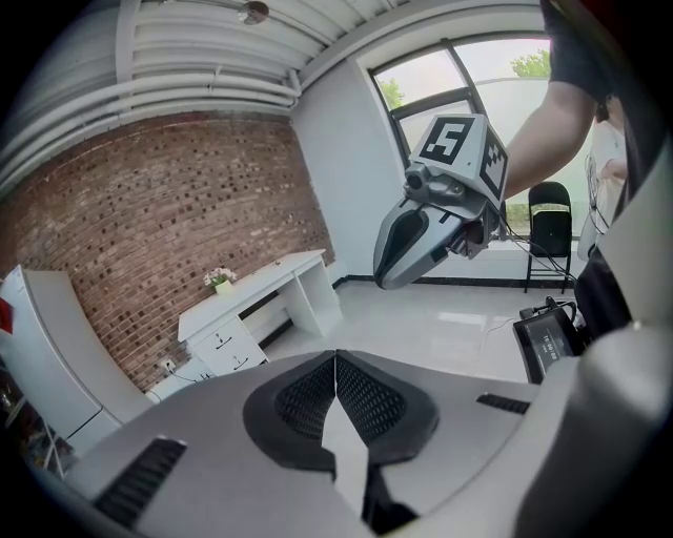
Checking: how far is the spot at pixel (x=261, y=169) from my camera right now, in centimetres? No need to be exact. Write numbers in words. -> one hundred fifty-one centimetres
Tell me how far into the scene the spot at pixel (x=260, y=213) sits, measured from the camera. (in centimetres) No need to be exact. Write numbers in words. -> one hundred fifty-five centimetres
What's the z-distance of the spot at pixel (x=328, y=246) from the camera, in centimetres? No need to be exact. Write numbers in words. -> two hundred thirty-one centimetres
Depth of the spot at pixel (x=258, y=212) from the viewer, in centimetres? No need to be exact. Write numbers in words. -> one hundred fifty-three centimetres
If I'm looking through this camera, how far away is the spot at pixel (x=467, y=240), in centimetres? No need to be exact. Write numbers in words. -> sixteen centimetres
